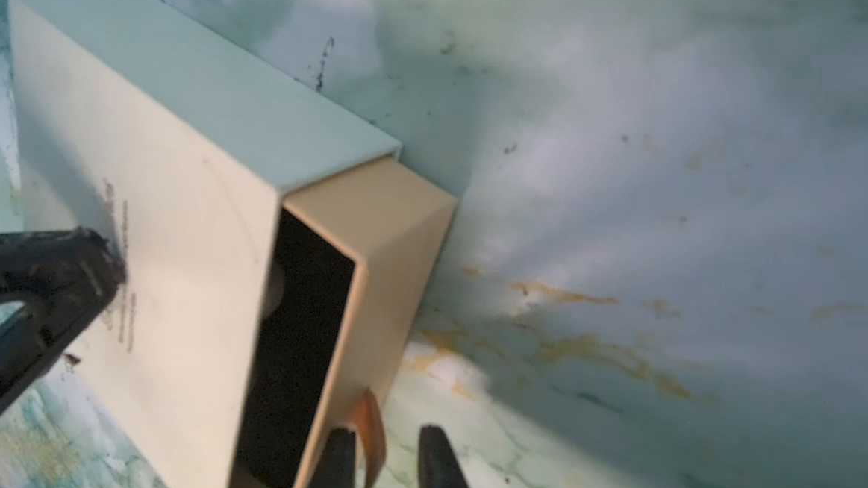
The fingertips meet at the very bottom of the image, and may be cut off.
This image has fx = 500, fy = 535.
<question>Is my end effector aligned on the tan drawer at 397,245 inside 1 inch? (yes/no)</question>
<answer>No</answer>
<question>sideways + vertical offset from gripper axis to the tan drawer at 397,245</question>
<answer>0.004 meters to the right, then 0.039 meters up</answer>
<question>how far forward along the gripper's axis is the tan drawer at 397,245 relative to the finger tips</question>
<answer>0.008 meters</answer>
